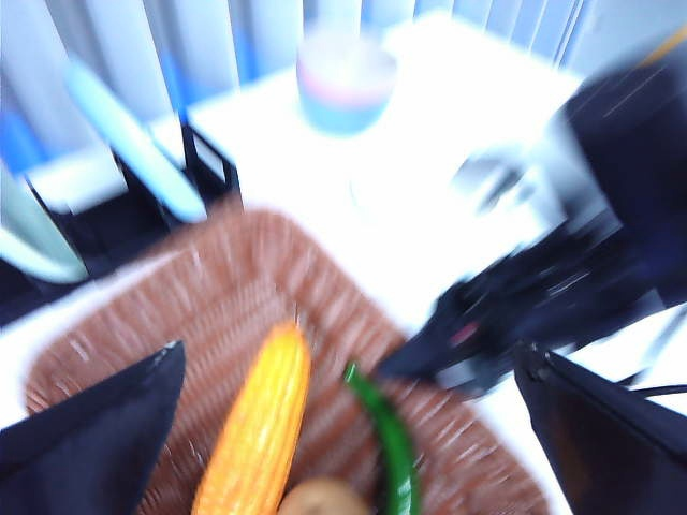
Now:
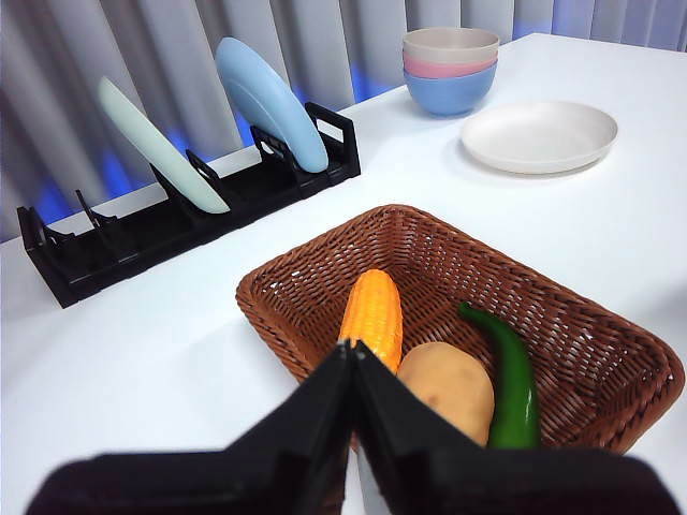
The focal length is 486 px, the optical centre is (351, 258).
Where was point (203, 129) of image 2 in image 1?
[53, 134]
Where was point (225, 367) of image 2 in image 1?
hidden
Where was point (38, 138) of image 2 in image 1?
out of view
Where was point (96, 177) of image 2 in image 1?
out of view
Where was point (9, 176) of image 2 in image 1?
out of view
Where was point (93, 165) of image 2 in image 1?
out of view
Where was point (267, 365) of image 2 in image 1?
hidden
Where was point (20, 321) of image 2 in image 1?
out of view
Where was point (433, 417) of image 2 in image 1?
on the gripper
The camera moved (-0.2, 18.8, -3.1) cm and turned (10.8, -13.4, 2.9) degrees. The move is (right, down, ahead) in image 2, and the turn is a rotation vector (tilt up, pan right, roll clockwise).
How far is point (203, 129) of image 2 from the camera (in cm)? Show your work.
In image 1: (53, 134)
Lens distortion: small
With the camera's turn undone = (53, 134) rotated by (-10.8, 13.4, -2.9) degrees = (194, 247)
Disparity in y = 247 - 129 = 118 px
Pixels from centre = 247 - 258 = -11 px
Depth = (focal length * move down - pixels from centre * move ahead) / disparity = (486 * 18.8 - (-11) * (-3.1)) / 118 = (9136.8 - 34.1) / 118 = 9102.7 / 118 = 77.1 cm
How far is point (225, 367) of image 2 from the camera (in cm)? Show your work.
In image 1: hidden, so can't triangulate
Depth ~ 44.5 cm
